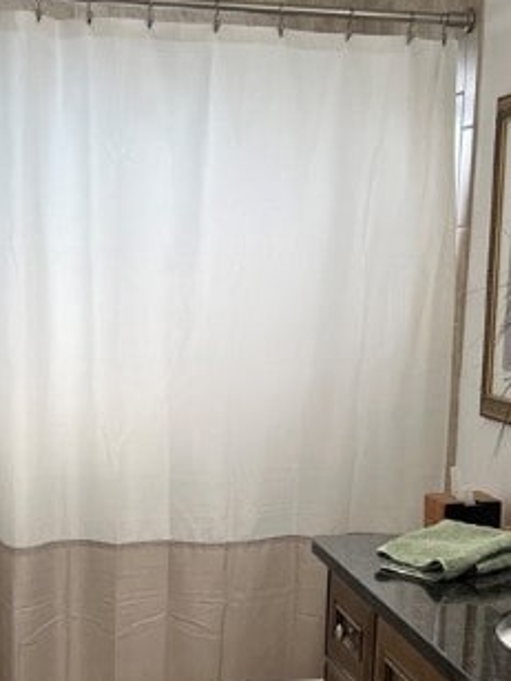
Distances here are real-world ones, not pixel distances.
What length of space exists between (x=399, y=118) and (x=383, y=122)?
0.04m

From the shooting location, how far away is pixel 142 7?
3.24m

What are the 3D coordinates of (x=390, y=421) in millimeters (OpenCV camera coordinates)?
(347, 209, 3208)

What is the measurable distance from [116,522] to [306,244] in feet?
2.78

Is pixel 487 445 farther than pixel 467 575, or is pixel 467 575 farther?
pixel 487 445

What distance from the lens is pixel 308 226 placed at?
3172 millimetres

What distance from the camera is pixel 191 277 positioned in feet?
10.3

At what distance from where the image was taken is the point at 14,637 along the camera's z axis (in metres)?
3.11

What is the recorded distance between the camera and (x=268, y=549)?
324 cm

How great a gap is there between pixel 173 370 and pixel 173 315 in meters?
0.14

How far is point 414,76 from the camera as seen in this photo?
124 inches

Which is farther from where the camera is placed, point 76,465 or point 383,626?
point 76,465

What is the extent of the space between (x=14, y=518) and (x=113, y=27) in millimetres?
1200

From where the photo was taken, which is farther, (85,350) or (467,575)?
(85,350)

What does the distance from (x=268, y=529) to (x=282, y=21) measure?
1.26 metres

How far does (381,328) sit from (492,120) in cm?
56

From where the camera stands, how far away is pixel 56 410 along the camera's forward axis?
3.11m

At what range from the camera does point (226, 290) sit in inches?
124

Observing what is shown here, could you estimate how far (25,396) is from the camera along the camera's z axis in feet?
10.1

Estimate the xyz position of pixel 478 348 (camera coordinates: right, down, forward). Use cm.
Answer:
(54, 2, 305)

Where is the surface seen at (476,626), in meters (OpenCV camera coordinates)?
(0.34, 0.43, 1.85)
